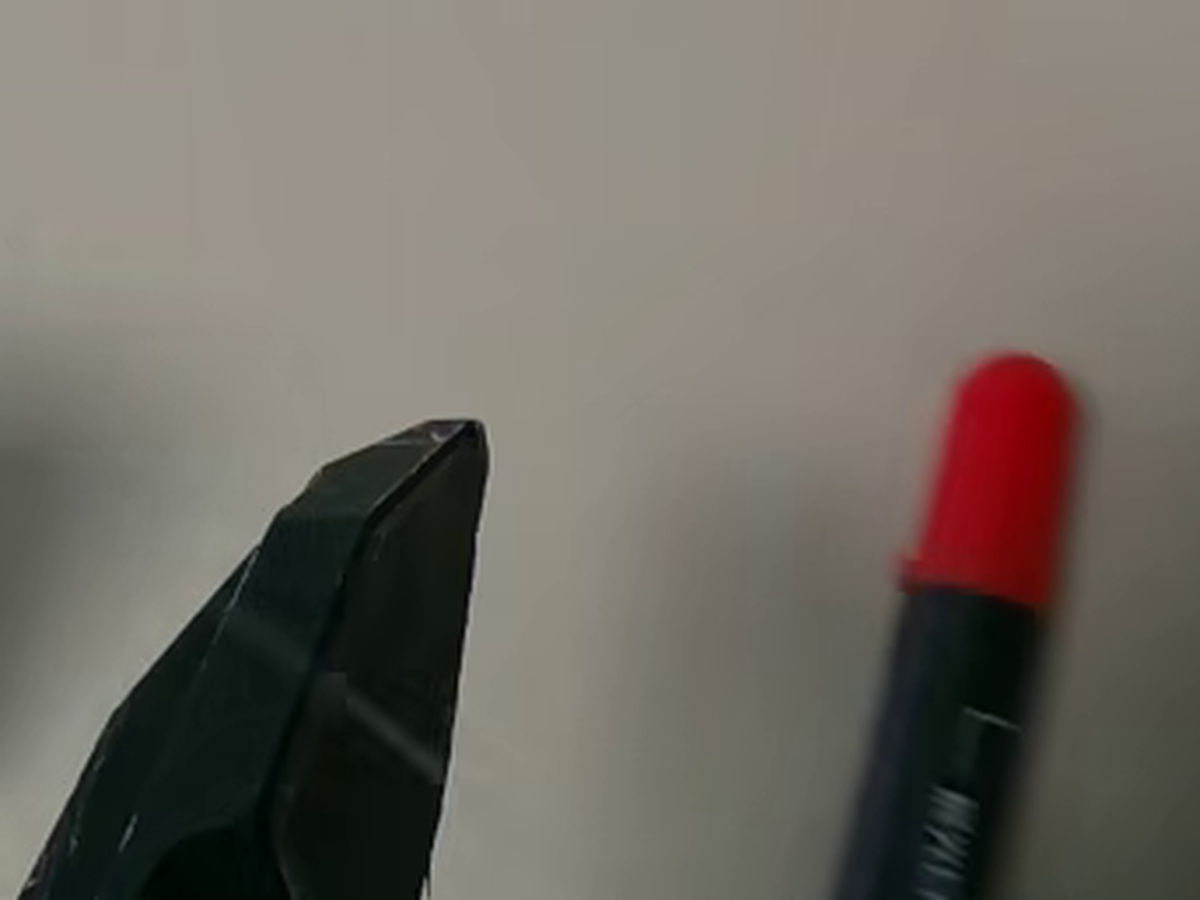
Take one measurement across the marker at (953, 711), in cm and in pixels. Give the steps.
True size ≈ 1.7 cm
Opposite edges: (888, 697), (1018, 725)
Apparent size = √((1018 - 888)² + (725 - 697)²) = 133 px
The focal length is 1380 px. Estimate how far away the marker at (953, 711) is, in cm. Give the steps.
Depth = focal length × true size / apparent size = 1380 × 1.7 / 133 = 17.6 cm
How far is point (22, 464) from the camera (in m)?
0.198
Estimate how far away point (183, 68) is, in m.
0.217
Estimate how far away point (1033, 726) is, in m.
0.178
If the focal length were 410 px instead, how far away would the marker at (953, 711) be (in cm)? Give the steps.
Depth = focal length × true size / apparent size = 410 × 1.7 / 133 = 5.2 cm
